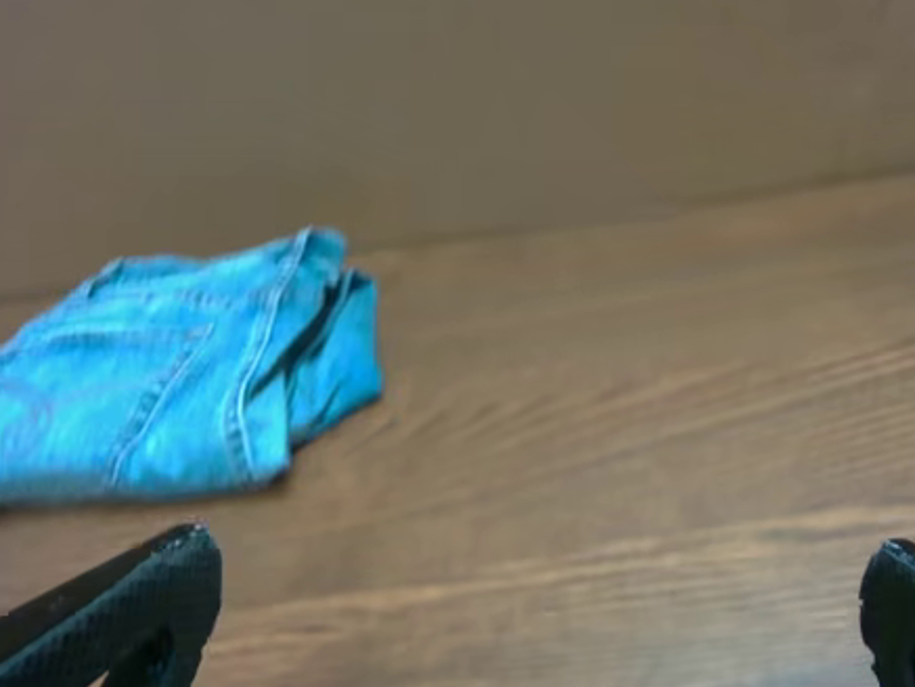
Say whether the light blue garment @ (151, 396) is less than 230 mm from the pincer tips. True or false?
false
Quick one: is the back pocket leftward of the tool tip? True or false?
true
Would a 90 mm advance of the TCP along its approach vector fall short of the back pocket? True or false?
true
